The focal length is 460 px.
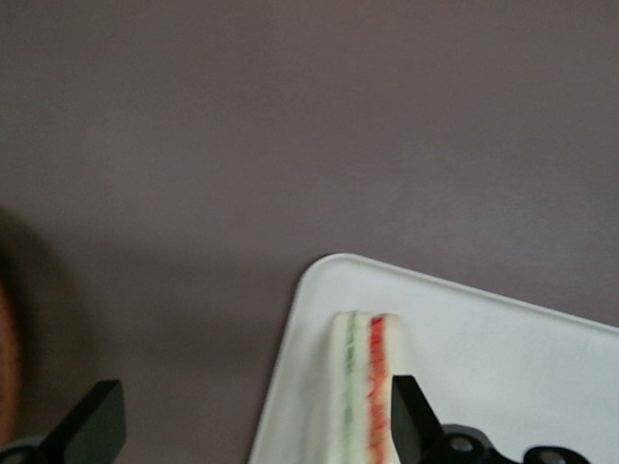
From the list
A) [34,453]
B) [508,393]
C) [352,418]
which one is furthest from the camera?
[508,393]

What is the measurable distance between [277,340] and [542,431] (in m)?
0.218

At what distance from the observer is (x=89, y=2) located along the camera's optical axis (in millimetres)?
359

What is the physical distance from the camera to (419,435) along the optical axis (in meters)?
0.117

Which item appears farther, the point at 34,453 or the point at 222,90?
the point at 222,90

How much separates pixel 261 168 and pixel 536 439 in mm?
300

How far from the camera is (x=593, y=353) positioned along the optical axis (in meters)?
0.349

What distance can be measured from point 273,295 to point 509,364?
0.191 metres

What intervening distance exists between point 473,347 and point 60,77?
0.382 metres

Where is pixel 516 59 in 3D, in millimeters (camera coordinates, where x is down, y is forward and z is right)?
(-136, 356, 164)

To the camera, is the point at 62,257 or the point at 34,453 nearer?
the point at 34,453

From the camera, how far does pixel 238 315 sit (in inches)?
13.99

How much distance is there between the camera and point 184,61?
0.358 metres

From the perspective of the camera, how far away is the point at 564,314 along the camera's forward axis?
35.0cm

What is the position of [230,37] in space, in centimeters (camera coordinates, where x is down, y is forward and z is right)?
(-15.2, 35.8, -6.1)

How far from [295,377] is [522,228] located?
0.211 m

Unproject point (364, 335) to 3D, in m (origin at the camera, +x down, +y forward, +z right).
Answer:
(0.079, 0.346, 0.042)

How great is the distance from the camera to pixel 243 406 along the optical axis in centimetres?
35.5

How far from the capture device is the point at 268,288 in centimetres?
35.5

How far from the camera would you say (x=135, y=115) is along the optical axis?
1.172 feet

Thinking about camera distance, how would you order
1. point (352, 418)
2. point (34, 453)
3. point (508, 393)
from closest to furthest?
point (34, 453) < point (352, 418) < point (508, 393)

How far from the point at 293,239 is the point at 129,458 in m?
0.211

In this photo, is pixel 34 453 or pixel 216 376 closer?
pixel 34 453
